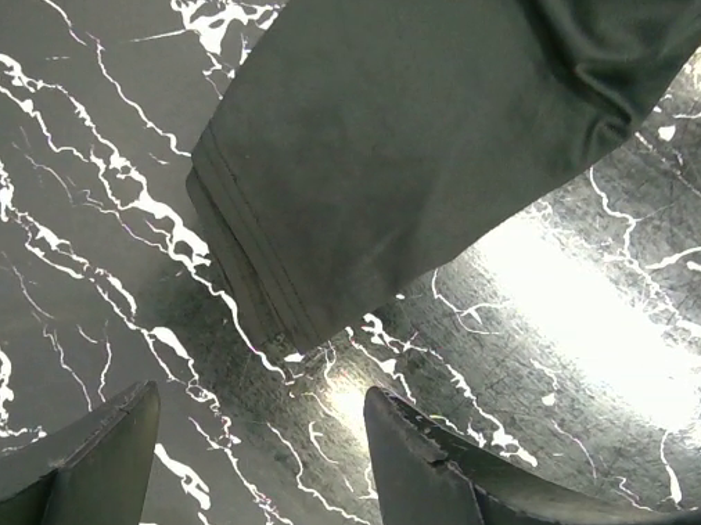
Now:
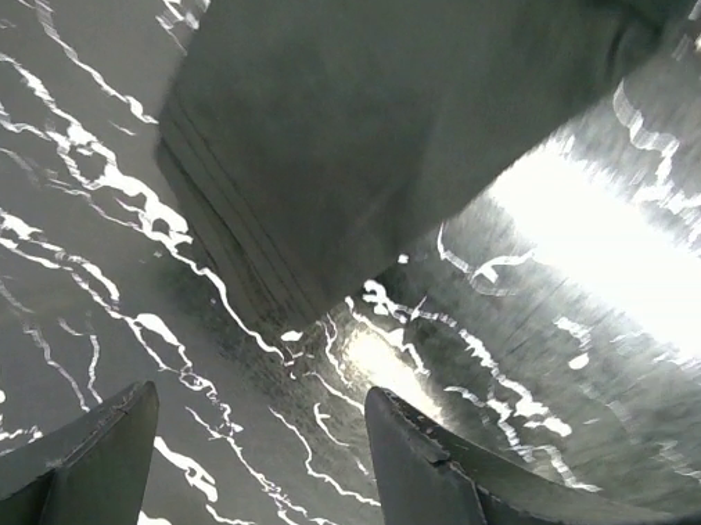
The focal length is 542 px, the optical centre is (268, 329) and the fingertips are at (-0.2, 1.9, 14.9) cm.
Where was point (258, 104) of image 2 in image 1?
[284, 150]
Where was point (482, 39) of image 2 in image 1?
[481, 114]
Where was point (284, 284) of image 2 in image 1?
[292, 309]
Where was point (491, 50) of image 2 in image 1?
[488, 124]
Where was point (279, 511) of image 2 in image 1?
[267, 523]
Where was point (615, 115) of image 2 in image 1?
[592, 186]
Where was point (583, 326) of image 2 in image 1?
[554, 368]
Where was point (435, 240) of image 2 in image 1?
[430, 282]
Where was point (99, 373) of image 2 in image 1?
[109, 379]
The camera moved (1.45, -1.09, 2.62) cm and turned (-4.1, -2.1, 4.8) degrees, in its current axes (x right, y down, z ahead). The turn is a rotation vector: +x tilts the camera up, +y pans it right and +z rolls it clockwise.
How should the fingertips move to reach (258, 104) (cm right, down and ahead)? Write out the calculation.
In image 1: (284, 150)
Lens distortion: small
Corrected for the turn = (284, 150) rotated by (4.1, 2.1, -4.8) degrees = (287, 104)
Parallax in x = 287 − 258 = 29 px
Pixels from centre = 287 − 268 = 19 px
Depth = (focal length × move right − pixels from centre × move ahead) ÷ parallax = (542 × 1.45 − 19 × 2.62) ÷ 29 = (785.9 − 49.78) ÷ 29 = 736.12 ÷ 29 = 25.4 cm
Right of the camera = (x − centre x) × depth ÷ focal length = (258 − 268) × 25.4 ÷ 542 = -0.5 cm
Down from the camera = (y − centre y) × depth ÷ focal length = (104 − 329) × 25.4 ÷ 542 = -10.5 cm
Offset = (right, down, depth) − fingertips = (-0.5, -10.5, 25.4) − (-0.2, 1.9, 14.9) = (-0.3, -12.4, 10.5) cm
If I closed now, would that point be between the fingertips? no
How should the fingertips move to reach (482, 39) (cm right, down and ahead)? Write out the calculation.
In image 1: (481, 114)
Lens distortion: small
Corrected for the turn = (481, 114) rotated by (4.1, 2.1, -4.8) degrees = (490, 45)
Parallax in x = 490 − 482 = 8 px, too small to triangulate
Depth ≈ 22.6 cm
Right of the camera ≈ 9.1 cm
Down from the camera ≈ -12.3 cm
Offset = (right, down, depth) − fingertips = (9.1, -12.3, 22.6) − (-0.2, 1.9, 14.9) = (9.3, -14.2, 7.7) cm
If I closed now, would that point be between the fingertips? no
